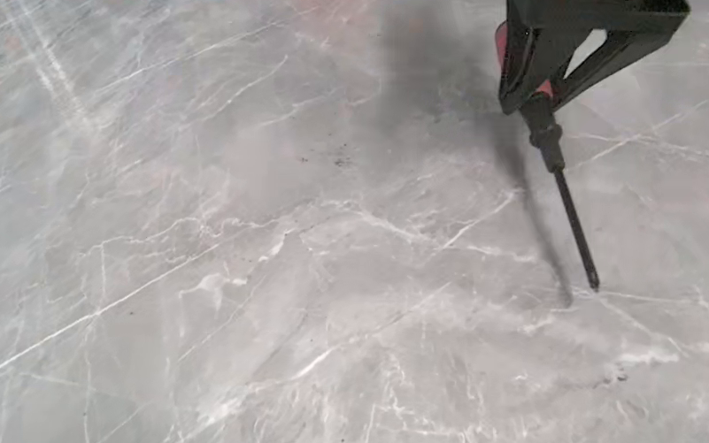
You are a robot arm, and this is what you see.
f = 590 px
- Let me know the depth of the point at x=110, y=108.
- 44.6 cm
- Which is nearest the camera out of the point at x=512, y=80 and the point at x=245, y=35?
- the point at x=512, y=80
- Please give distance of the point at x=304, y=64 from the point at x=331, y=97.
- 4.9 cm
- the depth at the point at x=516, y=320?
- 28.7 cm
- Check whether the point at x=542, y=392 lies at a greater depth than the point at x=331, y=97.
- no
